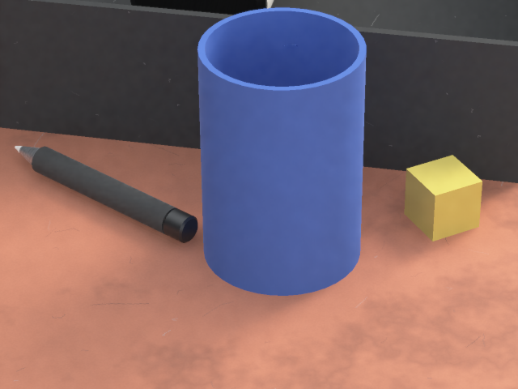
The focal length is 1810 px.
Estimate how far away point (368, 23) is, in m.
1.005
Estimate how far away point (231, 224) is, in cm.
79.1
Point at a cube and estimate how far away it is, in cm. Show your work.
Pixel: (443, 198)
Endpoints: (405, 209), (482, 186)
Size in the image = √((482 − 405)² + (209 − 186)²) = 80 px
Real size ≈ 4.0 cm
Distance from the camera = focal length × real size ÷ size in the image = 1810 × 4.0 ÷ 80 = 90.5 cm
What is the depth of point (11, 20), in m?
0.886
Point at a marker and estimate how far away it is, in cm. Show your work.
Pixel: (112, 193)
Endpoints: (99, 202), (111, 178)
Size in the image = √((111 − 99)² + (202 − 178)²) = 27 px
Real size ≈ 1.3 cm
Distance from the camera = focal length × real size ÷ size in the image = 1810 × 1.3 ÷ 27 = 87.1 cm
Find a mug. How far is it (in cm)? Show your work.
Pixel: (282, 149)
Endpoints: (281, 8), (281, 295)
Size in the image = 295 − 8 = 287 px
Real size ≈ 12.7 cm
Distance from the camera = focal length × real size ÷ size in the image = 1810 × 12.7 ÷ 287 = 80.1 cm
